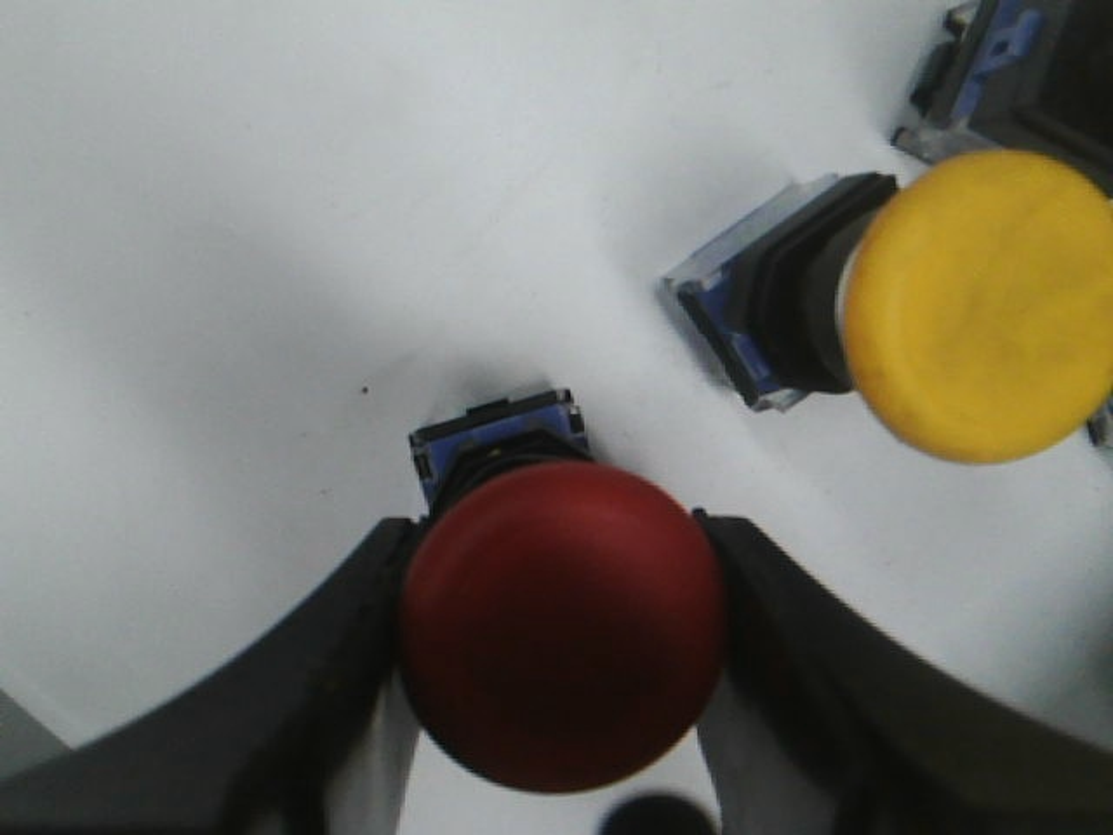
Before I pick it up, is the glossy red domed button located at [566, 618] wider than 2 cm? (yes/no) Yes.
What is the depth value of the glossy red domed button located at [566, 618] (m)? 0.096
